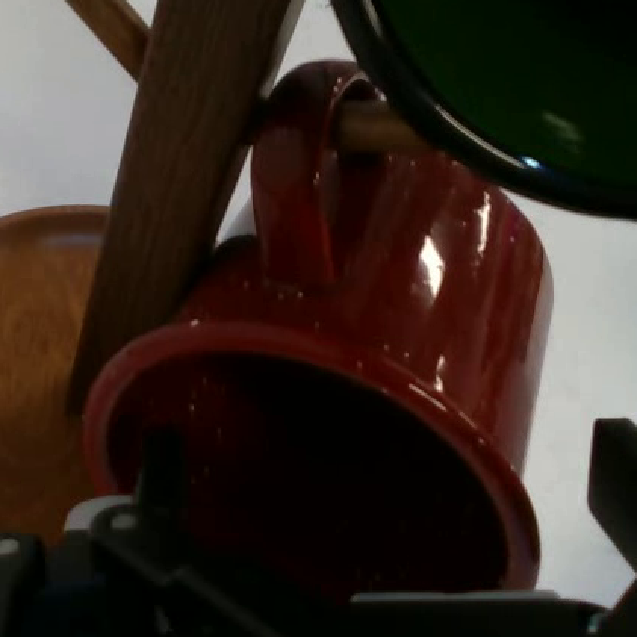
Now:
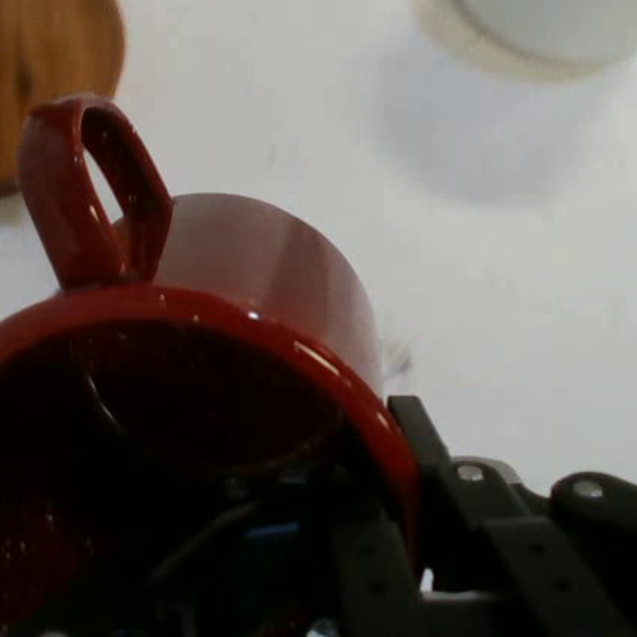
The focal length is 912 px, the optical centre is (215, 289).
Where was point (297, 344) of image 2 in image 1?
moved
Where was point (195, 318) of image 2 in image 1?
moved
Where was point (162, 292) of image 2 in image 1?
moved
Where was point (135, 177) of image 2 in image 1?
moved
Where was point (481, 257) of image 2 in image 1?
out of view
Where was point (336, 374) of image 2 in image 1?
moved
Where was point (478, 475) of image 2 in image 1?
on the gripper
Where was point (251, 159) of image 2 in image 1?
out of view
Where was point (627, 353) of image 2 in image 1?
out of view
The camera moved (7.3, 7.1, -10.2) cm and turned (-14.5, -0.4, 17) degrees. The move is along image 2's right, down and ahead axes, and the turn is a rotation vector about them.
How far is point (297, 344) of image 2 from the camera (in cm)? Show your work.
In image 1: it moved, so can't triangulate
Depth ≈ 13.6 cm
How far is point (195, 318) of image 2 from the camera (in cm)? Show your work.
In image 1: it moved, so can't triangulate
Depth ≈ 13.4 cm
